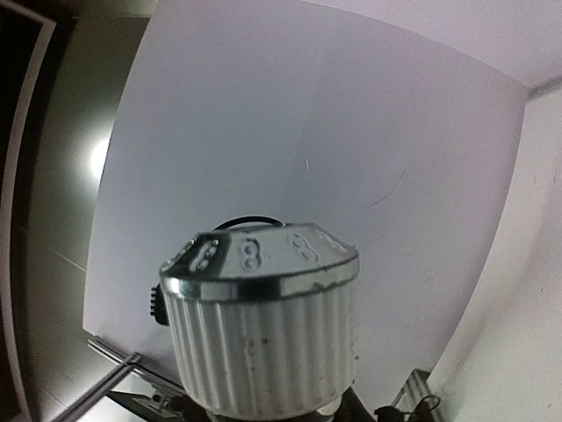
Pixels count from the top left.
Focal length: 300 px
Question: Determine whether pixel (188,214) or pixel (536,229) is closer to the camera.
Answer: Pixel (536,229).

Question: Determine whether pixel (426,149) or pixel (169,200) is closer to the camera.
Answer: Pixel (426,149).

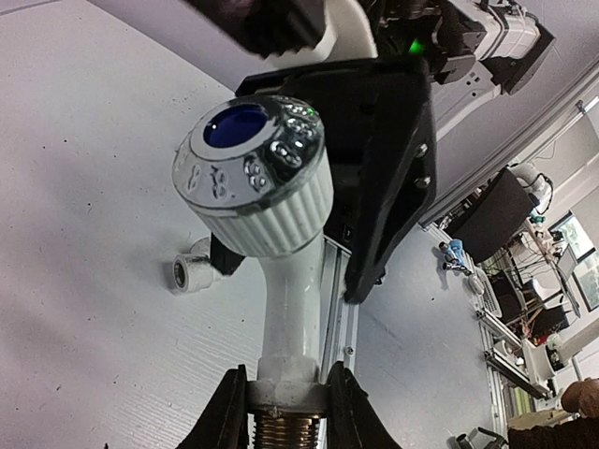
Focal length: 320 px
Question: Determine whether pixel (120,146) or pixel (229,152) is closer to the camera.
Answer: Pixel (229,152).

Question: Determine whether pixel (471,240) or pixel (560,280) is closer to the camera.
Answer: Pixel (471,240).

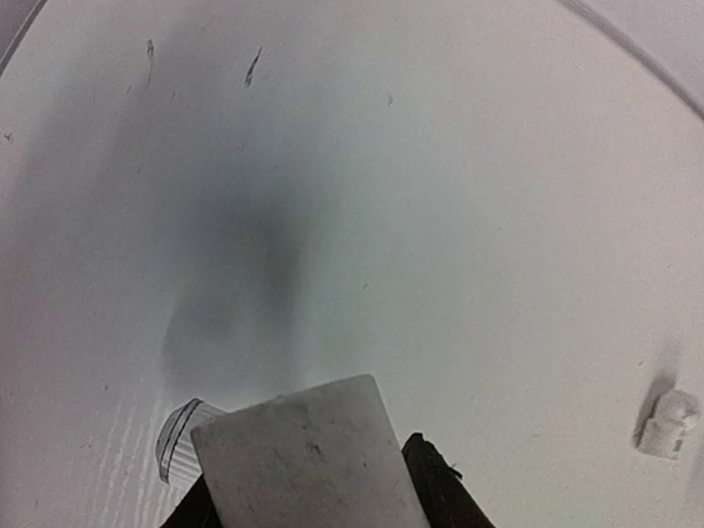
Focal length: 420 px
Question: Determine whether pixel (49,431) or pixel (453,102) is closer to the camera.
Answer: Pixel (49,431).

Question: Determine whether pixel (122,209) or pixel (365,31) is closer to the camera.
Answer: Pixel (122,209).

